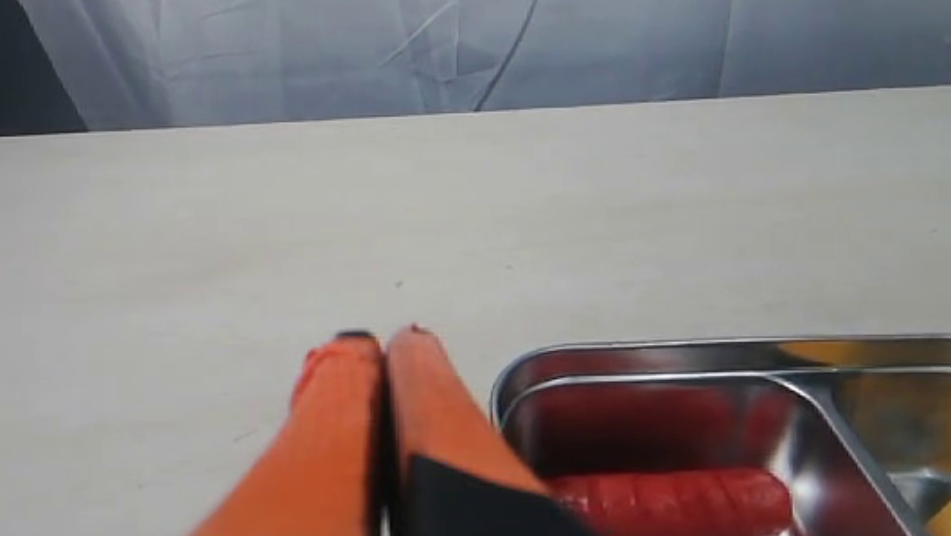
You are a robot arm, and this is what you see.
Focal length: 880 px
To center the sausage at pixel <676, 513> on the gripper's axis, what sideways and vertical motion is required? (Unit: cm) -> You'd move 10.6 cm right and 15.6 cm down.
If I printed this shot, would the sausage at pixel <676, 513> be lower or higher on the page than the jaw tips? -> In the shot, the sausage at pixel <676, 513> appears lower than the jaw tips.
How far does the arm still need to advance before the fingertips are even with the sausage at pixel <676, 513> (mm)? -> Something like 153 mm.
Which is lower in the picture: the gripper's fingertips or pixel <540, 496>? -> Pixel <540, 496> is lower in the picture.
